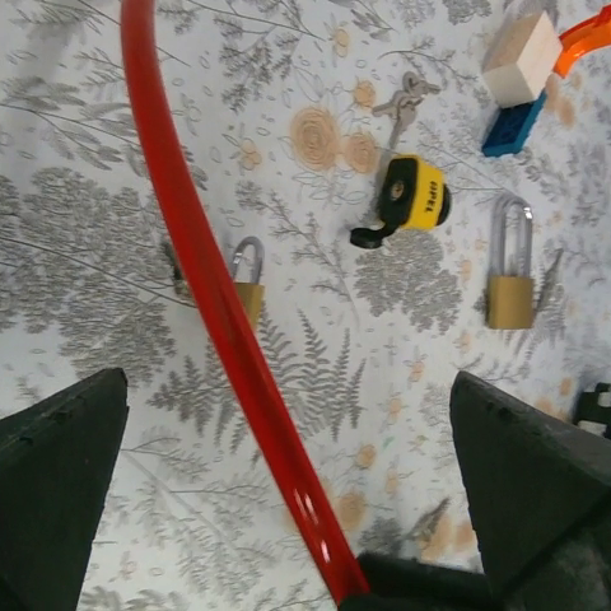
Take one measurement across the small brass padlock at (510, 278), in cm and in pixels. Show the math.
Actual size: about 11.6 cm
Edges: (510, 196), (510, 329)
Apparent size = 329 - 196 = 133 px
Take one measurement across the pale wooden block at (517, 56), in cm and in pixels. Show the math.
Actual size: about 4.8 cm
Edges: (498, 47), (550, 73)
Apparent size = sqrt((550 - 498)^2 + (73 - 47)^2) = 58 px
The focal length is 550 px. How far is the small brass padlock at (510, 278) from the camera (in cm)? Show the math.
Distance from the camera = focal length * actual size / apparent size = 550 * 11.6 / 133 = 48.0 cm
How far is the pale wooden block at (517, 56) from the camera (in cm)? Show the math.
Distance from the camera = focal length * actual size / apparent size = 550 * 4.8 / 58 = 45.5 cm
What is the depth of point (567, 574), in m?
0.085
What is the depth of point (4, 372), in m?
0.249
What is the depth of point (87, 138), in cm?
26.4
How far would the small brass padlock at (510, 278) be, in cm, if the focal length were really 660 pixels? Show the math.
Distance from the camera = focal length * actual size / apparent size = 660 * 11.6 / 133 = 57.6 cm
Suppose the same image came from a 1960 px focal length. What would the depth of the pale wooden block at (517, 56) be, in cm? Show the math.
Distance from the camera = focal length * actual size / apparent size = 1960 * 4.8 / 58 = 162.2 cm
